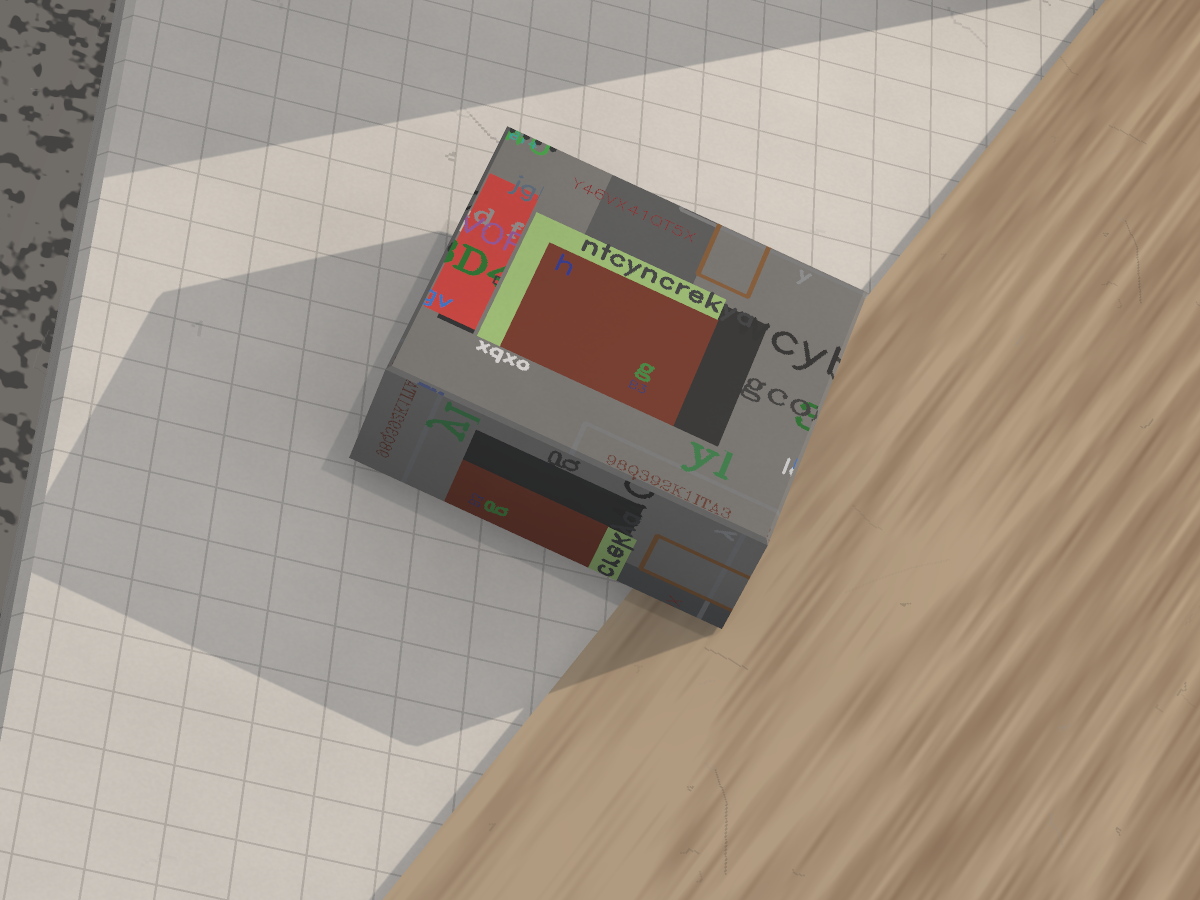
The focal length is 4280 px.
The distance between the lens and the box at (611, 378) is 805mm.
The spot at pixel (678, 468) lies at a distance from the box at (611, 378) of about 23mm.
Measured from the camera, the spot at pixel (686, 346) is 816mm away.
